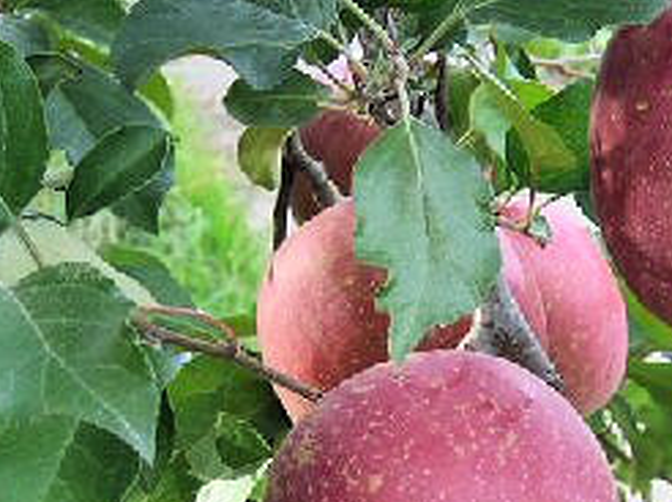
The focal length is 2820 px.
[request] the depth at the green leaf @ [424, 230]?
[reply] around 24.4 in
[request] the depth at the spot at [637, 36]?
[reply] around 25.6 in
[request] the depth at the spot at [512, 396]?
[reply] around 26.5 in
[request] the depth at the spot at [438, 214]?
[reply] around 24.5 in
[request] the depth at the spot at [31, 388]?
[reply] around 23.4 in
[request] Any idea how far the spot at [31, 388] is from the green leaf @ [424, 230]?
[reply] around 3.6 in
